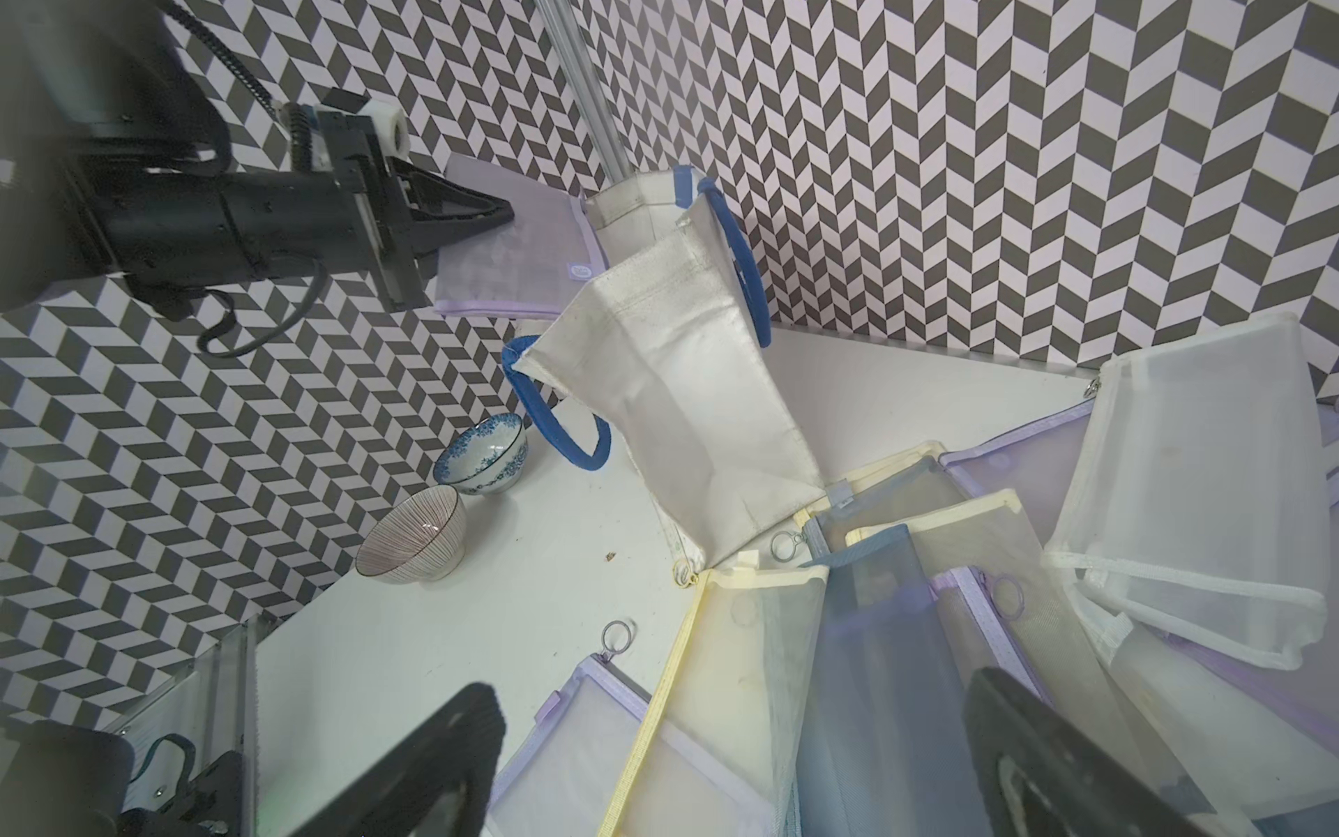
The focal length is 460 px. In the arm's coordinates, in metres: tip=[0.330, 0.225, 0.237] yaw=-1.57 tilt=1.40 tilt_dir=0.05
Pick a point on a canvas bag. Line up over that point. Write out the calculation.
Canvas bag: at (674, 378)
Where the gripper would land: below the picture
Error right in the picture ≈ -0.042 m
Error up in the picture ≈ 0.242 m
Picture right, in the arm's axes = (cos(yaw), sin(yaw)) = (cos(-1.57), sin(-1.57)) = (0.001, -1.000)
Picture up, in the arm's axes = (-sin(yaw), cos(yaw)) = (1.000, 0.001)
Move = error right × picture right + error up × picture up = -0.042 × (0.001, -1.000) + 0.242 × (1.000, 0.001) = (0.242, 0.042) m
Goal = tip + move = (0.330, 0.225) + (0.242, 0.042) = (0.572, 0.267) m
Length of the move = √(0.242² + 0.042²) = 0.246 m
Lined up before moving (within 0.02 m)? 0.246 ≥ 0.02, so no
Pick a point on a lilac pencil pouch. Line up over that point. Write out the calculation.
Lilac pencil pouch: at (513, 267)
Where the gripper would land: below the picture
Error right in the picture ≈ -0.140 m
Error up in the picture ≈ 0.296 m
Picture right, in the arm's axes = (cos(yaw), sin(yaw)) = (cos(-1.57), sin(-1.57)) = (0.001, -1.000)
Picture up, in the arm's axes = (-sin(yaw), cos(yaw)) = (1.000, 0.001)
Move = error right × picture right + error up × picture up = -0.140 × (0.001, -1.000) + 0.296 × (1.000, 0.001) = (0.296, 0.140) m
Goal = tip + move = (0.330, 0.225) + (0.296, 0.140) = (0.626, 0.365) m
Length of the move = √(0.296² + 0.140²) = 0.327 m
Lined up before moving (within 0.02 m)? 0.327 ≥ 0.02, so no
